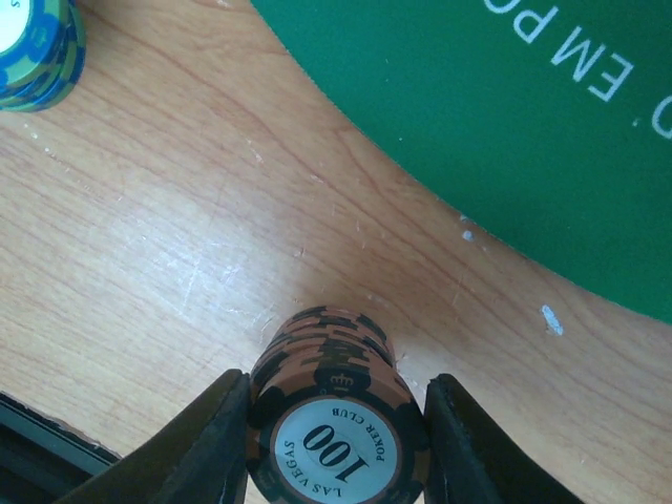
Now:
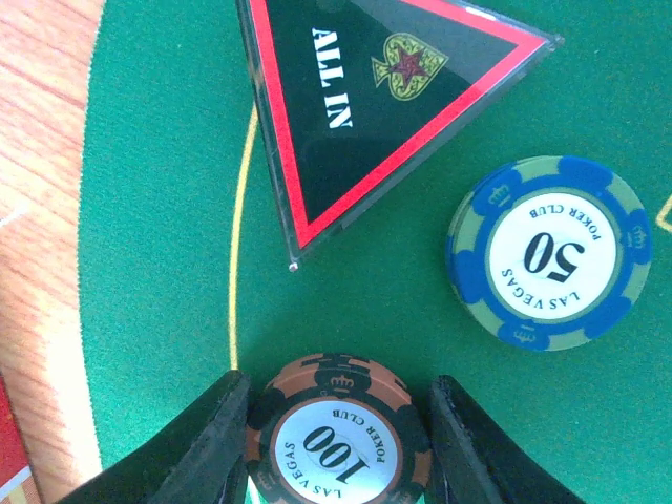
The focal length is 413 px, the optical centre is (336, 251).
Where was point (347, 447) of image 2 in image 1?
moved
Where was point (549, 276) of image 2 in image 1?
out of view
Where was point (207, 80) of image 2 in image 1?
out of view
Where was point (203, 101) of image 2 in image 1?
out of view
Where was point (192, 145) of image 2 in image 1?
out of view
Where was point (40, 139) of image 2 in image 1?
out of view
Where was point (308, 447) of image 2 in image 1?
moved
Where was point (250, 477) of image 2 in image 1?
on the gripper
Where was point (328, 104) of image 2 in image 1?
out of view
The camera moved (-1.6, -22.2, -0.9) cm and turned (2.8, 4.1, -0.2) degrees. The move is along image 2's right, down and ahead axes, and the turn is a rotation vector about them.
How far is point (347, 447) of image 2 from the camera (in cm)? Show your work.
Match in image 1: it moved, so can't triangulate
Depth by eye ≈ 8.1 cm
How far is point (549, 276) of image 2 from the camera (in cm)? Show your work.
Match in image 1: out of view, so can't triangulate
Depth by eye ≈ 8.2 cm
